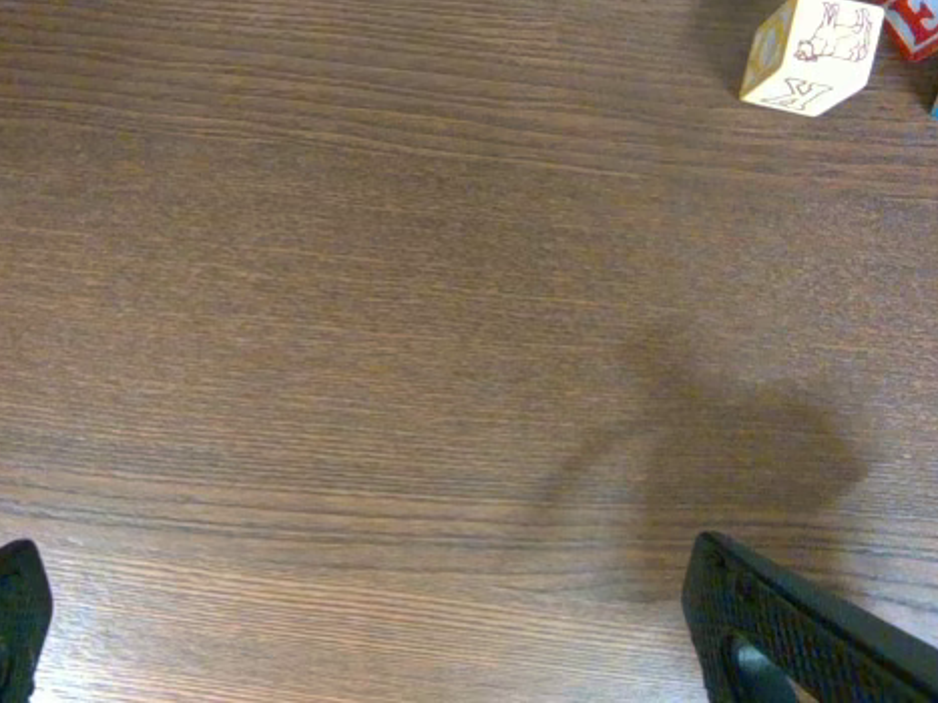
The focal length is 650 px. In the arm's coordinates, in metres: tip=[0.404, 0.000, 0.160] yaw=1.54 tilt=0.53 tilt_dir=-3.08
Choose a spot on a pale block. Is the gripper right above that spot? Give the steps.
Pale block: at (808, 69)
Going straight down, the gripper lands at: (392, 455)
Offset right in the image ≈ 0.150 m
Offset up in the image ≈ 0.144 m
Image right, in the arm's axes = (cos(yaw), sin(yaw)) = (cos(1.54), sin(1.54)) = (0.031, 1.000)
Image up, in the arm's axes = (-sin(yaw), cos(yaw)) = (-1.000, 0.031)
Move = offset right × image right + offset up × image up = 0.150 × (0.031, 1.000) + 0.144 × (-1.000, 0.031) = (-0.139, 0.154) m
Goal = tip + move = (0.404, 0.000) + (-0.139, 0.154) = (0.265, 0.154) m
Distance to move = √((-0.139)² + 0.154²) = 0.207 m
Lined up (within 0.02 m)? 0.207 ≥ 0.02, so no
